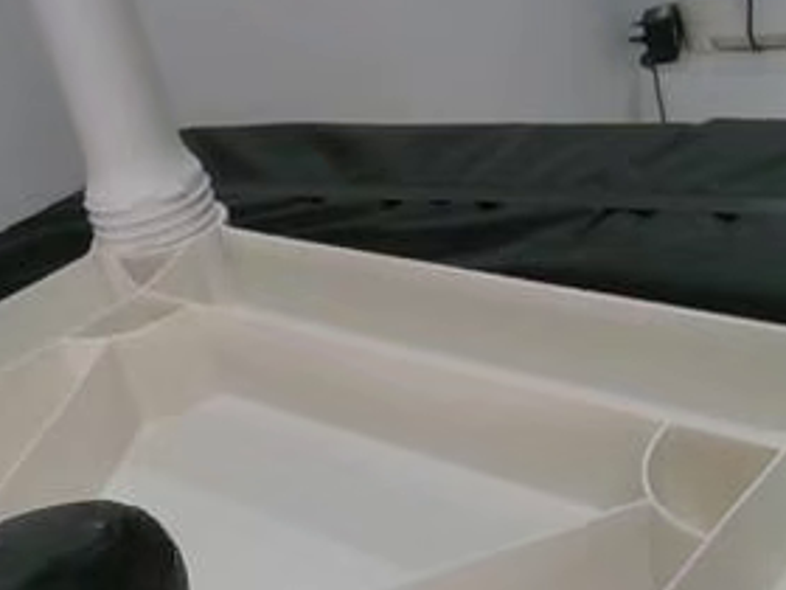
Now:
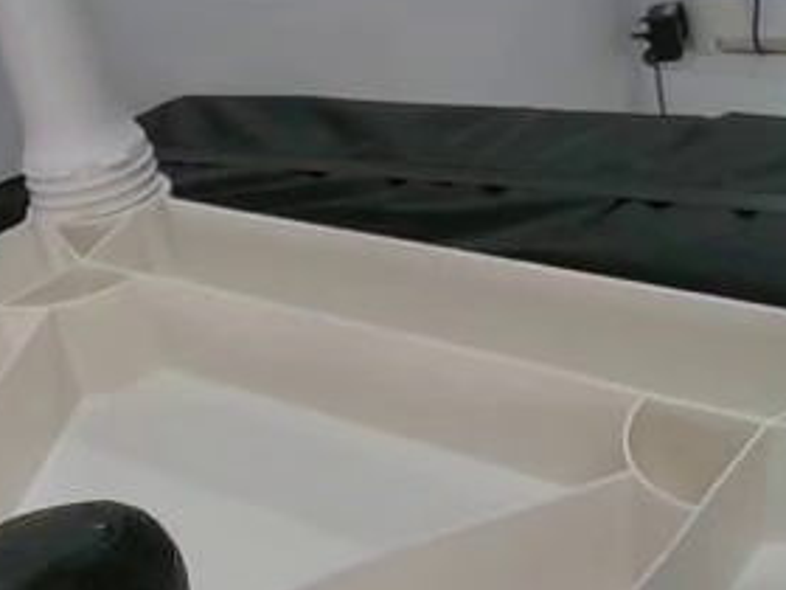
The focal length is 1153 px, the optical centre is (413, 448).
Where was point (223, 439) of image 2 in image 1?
[277, 452]
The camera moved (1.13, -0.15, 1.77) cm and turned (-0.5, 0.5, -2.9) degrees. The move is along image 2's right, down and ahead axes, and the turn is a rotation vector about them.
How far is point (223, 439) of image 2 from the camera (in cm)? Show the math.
Match in image 1: (277, 452)
Lens distortion: small
Corrected for the turn = (277, 452) rotated by (0.5, -0.5, 2.9) degrees = (267, 435)
Disparity in x = 267 − 223 = 44 px
Pixels from centre = 267 − 413 = -146 px
Depth = (focal length × move right − pixels from centre × move ahead) ÷ disparity = (1153 × 1.13 − (-146) × 1.77) ÷ 44 = (1302.89 − (-258.42)) ÷ 44 = 1561.31 ÷ 44 = 35.5 cm
